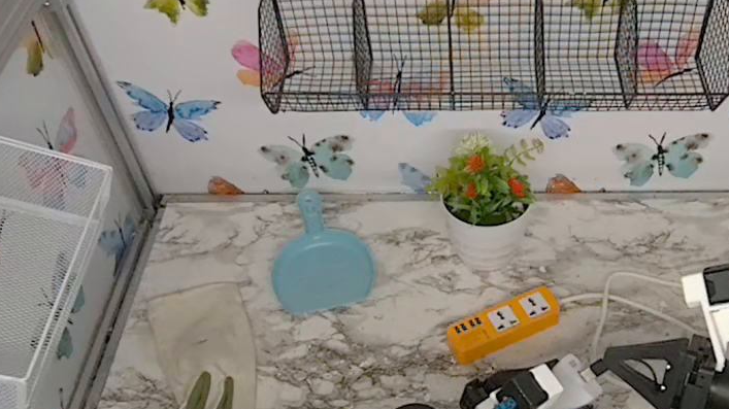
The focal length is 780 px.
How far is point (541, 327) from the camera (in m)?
1.064
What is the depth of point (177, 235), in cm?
118.8
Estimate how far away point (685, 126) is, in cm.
117.4
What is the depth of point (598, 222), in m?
1.207
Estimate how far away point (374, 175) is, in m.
1.241
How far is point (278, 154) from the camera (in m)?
1.211
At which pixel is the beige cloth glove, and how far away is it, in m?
(199, 330), 1.064 m
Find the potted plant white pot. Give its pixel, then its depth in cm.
(483, 247), 110.3 cm
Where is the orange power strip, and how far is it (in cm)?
(536, 310), 105.9 cm
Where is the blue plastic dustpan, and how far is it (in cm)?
(319, 269), 113.6 cm
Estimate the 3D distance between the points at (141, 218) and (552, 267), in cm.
67.1
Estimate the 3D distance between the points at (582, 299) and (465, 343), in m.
0.191
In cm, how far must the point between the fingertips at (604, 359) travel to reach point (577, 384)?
3.6
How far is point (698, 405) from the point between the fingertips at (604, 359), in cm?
10.5
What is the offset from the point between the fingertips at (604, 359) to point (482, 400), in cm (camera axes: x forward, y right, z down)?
-2.4, -11.9, 3.6
